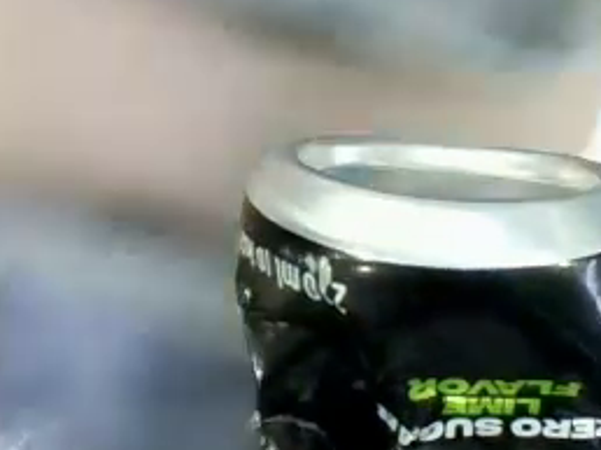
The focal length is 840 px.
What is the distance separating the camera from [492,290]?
0.094 m

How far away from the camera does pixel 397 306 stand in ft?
0.317

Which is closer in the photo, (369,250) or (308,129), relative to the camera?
(369,250)

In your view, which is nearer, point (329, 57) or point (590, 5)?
point (590, 5)

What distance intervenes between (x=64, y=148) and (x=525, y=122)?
0.213m

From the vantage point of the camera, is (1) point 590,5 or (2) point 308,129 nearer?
(1) point 590,5

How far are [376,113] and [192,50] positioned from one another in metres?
0.088

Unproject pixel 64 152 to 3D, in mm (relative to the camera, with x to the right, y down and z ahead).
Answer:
(-106, -33, 370)

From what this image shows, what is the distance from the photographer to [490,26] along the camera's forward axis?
0.363 meters

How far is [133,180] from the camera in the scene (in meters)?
0.374

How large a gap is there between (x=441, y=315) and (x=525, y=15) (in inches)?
11.86

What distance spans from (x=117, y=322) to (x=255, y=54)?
135 millimetres

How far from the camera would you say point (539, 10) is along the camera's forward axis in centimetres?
35.6

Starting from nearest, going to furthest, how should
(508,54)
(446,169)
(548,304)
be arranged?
(548,304) < (446,169) < (508,54)

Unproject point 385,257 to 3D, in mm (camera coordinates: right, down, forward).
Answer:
(10, 4, 96)

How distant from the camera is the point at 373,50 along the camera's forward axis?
1.235ft

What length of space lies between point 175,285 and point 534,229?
0.951 feet

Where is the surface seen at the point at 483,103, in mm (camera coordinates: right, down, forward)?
(84, -57, 385)

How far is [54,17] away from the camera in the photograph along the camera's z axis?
14.20 inches

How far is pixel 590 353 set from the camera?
97 mm

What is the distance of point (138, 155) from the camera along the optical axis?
374mm

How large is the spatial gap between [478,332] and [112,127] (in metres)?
0.299

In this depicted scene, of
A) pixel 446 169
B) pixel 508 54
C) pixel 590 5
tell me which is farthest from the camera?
pixel 508 54
